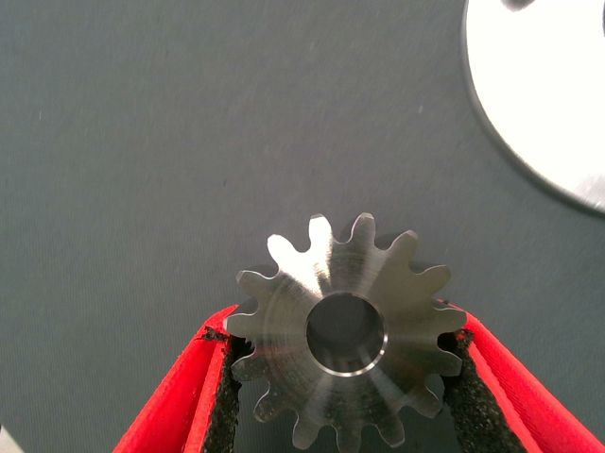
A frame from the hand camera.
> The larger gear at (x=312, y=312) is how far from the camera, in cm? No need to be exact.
8
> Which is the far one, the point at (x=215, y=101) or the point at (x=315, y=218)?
point at (x=215, y=101)
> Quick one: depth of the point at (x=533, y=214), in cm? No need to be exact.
14
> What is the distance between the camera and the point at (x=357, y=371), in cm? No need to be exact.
7
